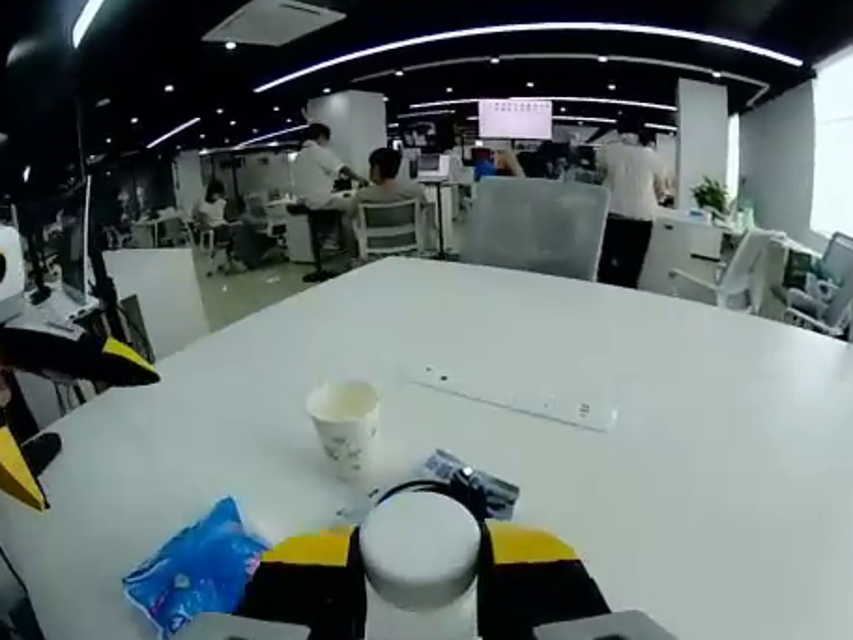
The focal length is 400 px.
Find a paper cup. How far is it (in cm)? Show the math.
Location: (345, 408)
Edges: (342, 382), (342, 478)
Size in pixels = 478 - 382 = 96 px
Physical size ≈ 9.9 cm
Distance from the camera = focal length * physical size / size in pixels = 400 * 9.9 / 96 = 41.2 cm
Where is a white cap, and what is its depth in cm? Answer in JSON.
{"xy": [419, 539], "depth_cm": 9.6}
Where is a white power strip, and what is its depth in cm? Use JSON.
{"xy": [580, 412], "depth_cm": 47.5}
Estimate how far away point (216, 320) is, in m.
2.97
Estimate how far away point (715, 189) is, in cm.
240.3
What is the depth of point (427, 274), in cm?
104.9
